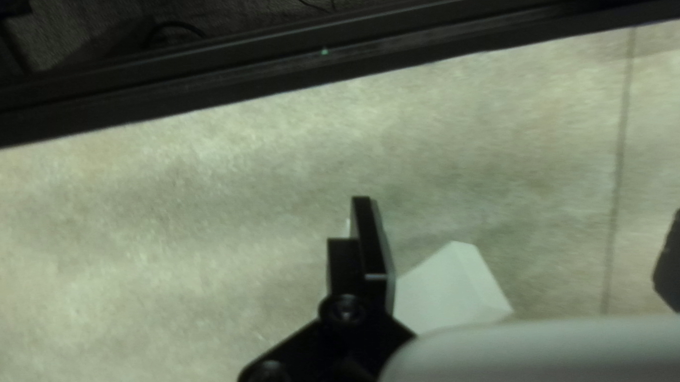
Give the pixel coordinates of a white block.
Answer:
[455, 289]

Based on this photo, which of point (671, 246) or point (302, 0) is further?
point (302, 0)

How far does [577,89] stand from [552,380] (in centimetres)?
14.4

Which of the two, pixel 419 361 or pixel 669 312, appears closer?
pixel 419 361

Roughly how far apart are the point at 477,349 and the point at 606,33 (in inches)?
5.78

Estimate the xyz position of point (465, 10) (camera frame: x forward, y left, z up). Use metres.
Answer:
(0.176, -0.041, 0.060)

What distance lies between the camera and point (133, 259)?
205 mm

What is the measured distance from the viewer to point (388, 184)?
0.201 meters

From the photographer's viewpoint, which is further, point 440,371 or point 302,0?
point 302,0

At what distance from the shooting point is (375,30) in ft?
0.575

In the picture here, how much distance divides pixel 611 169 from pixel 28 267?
0.234 meters

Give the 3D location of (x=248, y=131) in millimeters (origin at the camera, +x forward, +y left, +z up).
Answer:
(185, 33, 22)

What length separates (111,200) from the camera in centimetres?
19.2

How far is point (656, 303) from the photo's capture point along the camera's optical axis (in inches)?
9.56

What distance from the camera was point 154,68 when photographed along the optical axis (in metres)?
0.173

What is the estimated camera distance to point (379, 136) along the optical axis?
0.626ft

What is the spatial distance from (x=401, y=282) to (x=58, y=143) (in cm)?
14.2

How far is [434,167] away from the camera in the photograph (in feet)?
0.653
